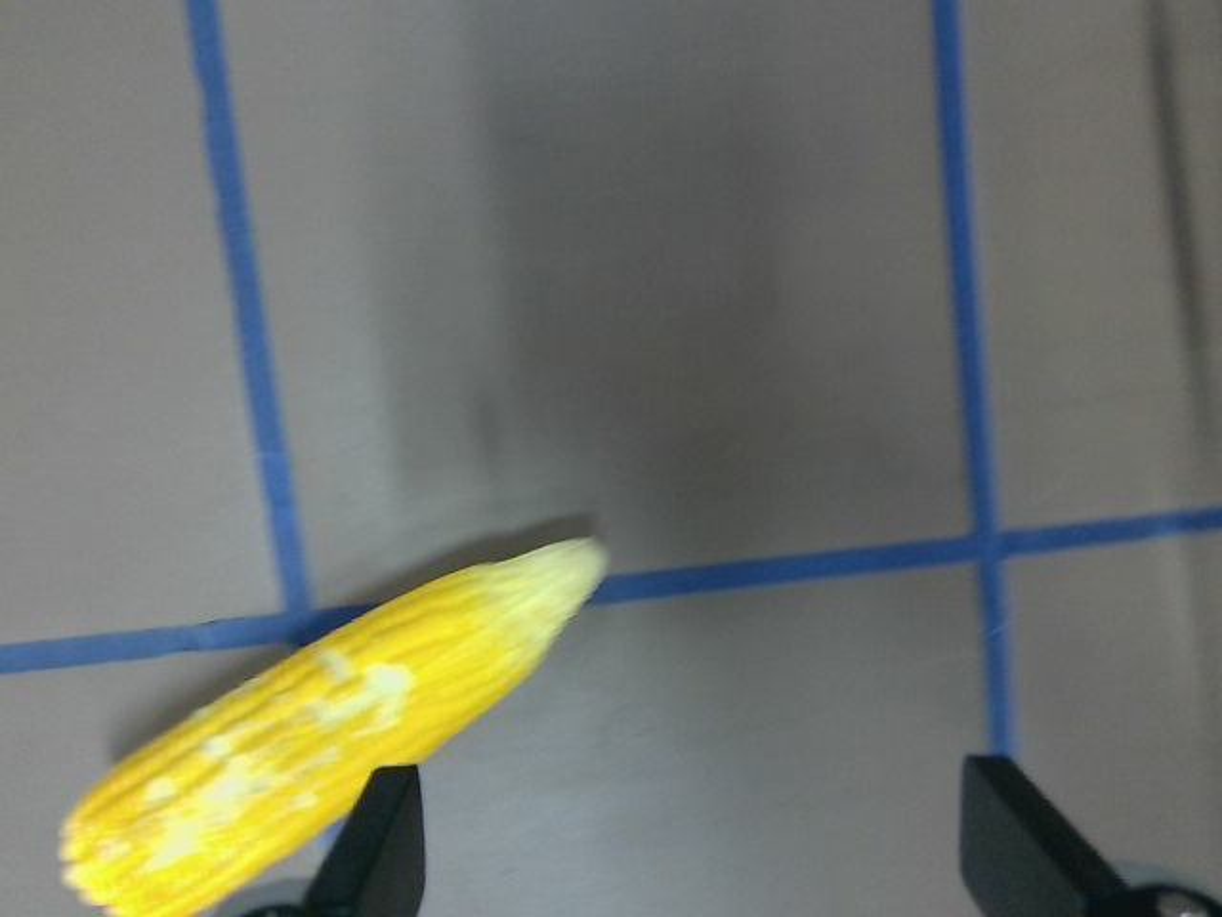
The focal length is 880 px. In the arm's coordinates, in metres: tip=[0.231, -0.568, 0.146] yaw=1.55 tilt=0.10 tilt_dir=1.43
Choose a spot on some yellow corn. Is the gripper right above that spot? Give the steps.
Yellow corn: pixel (264, 765)
Spot straight below the gripper: (610, 575)
Offset right in the image ≈ -0.108 m
Offset up in the image ≈ -0.046 m
Image right, in the arm's axes = (cos(yaw), sin(yaw)) = (cos(1.55), sin(1.55)) = (0.021, 1.000)
Image up, in the arm's axes = (-sin(yaw), cos(yaw)) = (-1.000, 0.021)
Move = offset right * image right + offset up * image up = -0.108 * (0.021, 1.000) + (-0.046) * (-1.000, 0.021) = (0.044, -0.109) m
Goal = tip + move = (0.231, -0.568) + (0.044, -0.109) = (0.275, -0.677) m
Length of the move = sqrt(0.044^2 + (-0.109)^2) = 0.118 m
Lined up (within 0.02 m)? 0.118 >= 0.02, so no
